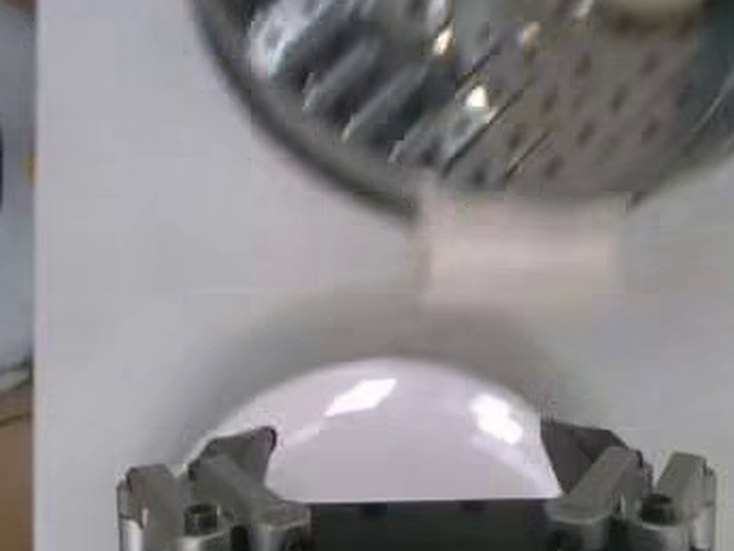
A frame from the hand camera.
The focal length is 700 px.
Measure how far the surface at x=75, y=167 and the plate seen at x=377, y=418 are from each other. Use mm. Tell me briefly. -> Somewhere around 261 mm.
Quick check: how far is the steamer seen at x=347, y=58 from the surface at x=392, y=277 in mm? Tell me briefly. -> ~179 mm
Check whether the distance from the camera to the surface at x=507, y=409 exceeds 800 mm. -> no
